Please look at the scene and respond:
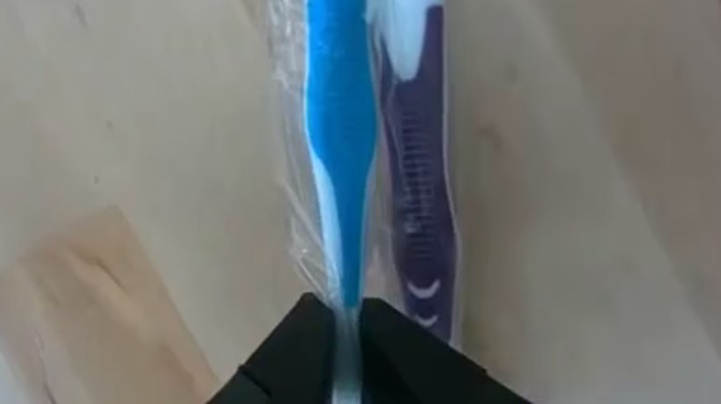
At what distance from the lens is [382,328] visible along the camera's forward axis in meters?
0.09

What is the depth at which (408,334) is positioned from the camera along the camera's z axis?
0.294 feet

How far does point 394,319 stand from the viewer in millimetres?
96

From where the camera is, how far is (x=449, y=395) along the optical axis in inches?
2.76

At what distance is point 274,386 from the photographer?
70 mm

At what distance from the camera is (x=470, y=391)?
0.07 meters

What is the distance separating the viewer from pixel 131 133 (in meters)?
0.14

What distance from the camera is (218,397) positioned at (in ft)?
0.22

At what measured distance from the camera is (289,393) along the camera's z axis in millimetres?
68
